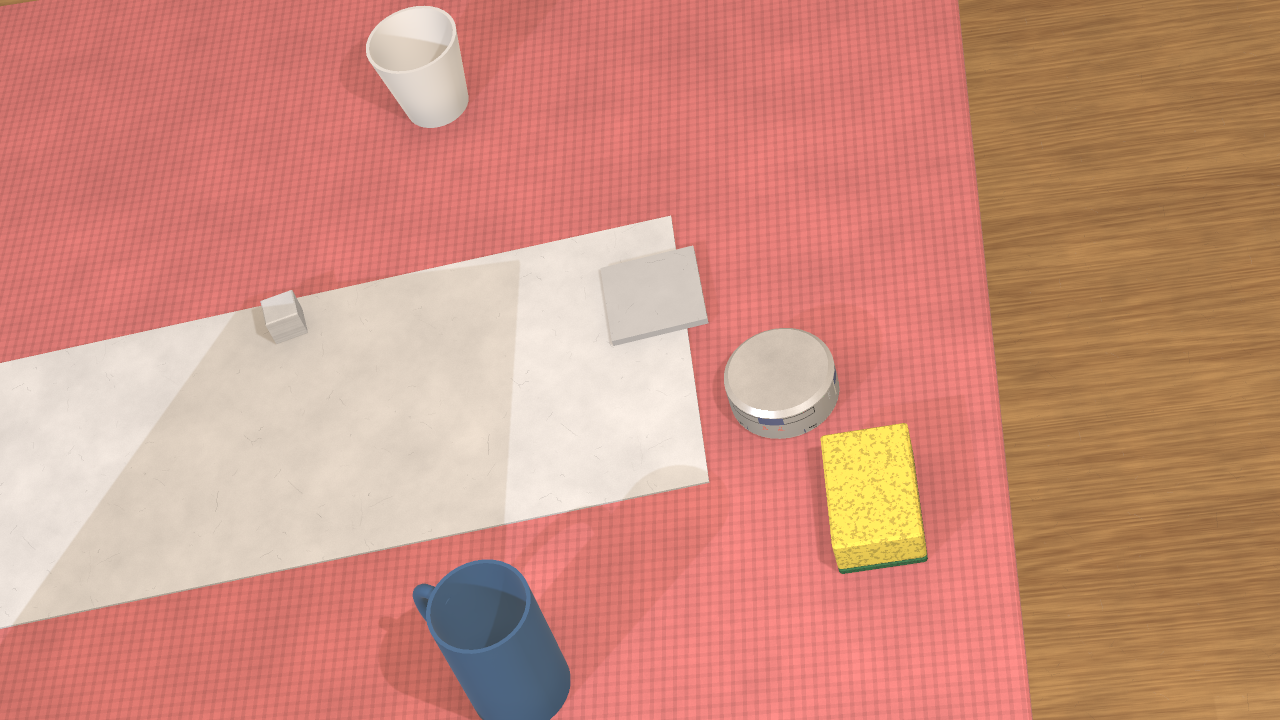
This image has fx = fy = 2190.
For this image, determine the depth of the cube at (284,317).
1.81 m
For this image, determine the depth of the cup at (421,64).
1.96 m
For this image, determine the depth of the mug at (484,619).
1.57 m
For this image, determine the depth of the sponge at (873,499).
1.57 m
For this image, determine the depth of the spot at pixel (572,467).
1.69 m
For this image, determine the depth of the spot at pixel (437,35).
1.94 m
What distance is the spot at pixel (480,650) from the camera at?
1.47 m
